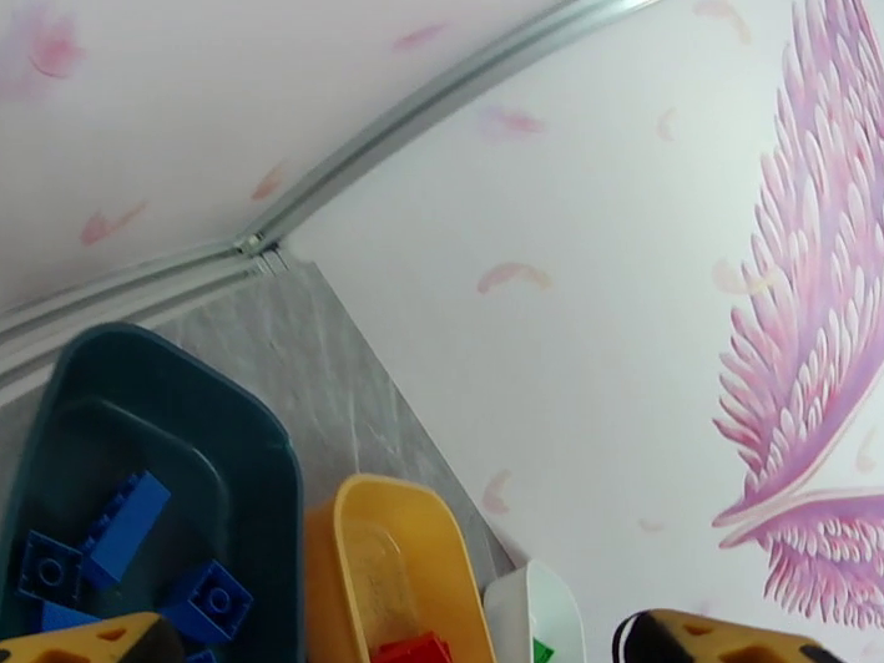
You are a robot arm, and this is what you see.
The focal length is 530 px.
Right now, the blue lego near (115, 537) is 0.194 meters from the gripper tips.
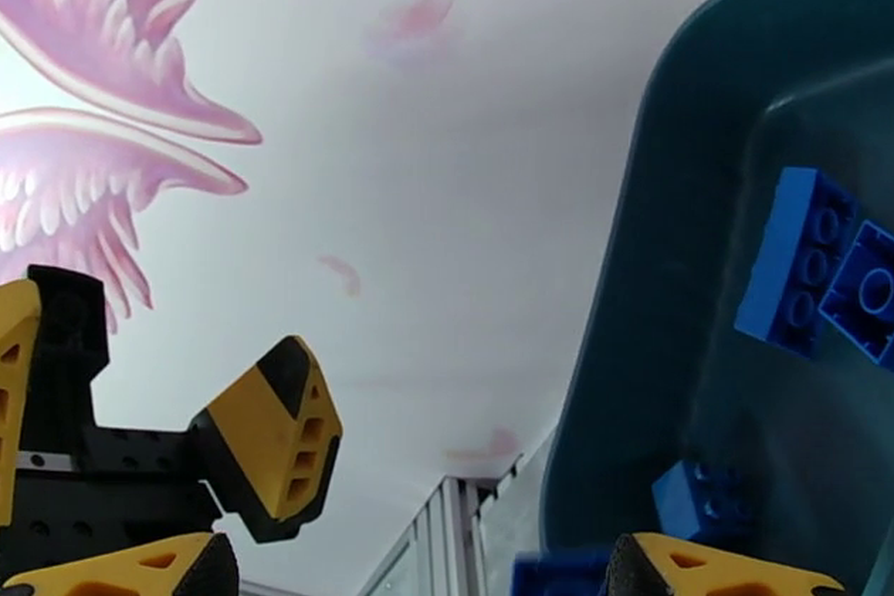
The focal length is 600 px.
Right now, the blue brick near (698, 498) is 0.140 meters from the gripper tips.
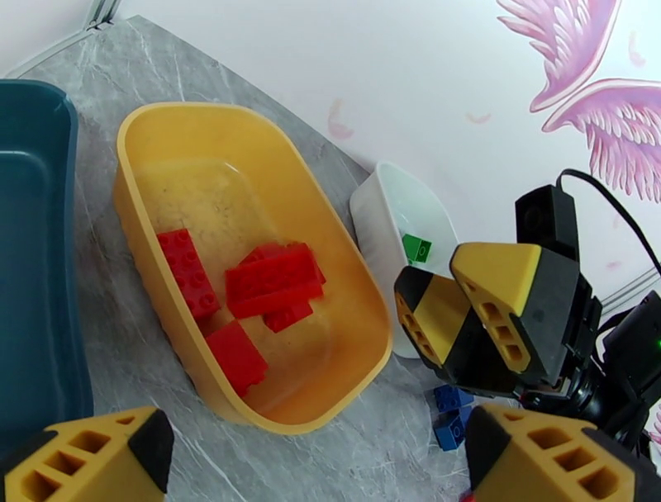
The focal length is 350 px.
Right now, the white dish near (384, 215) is 0.298 meters from the gripper tips.
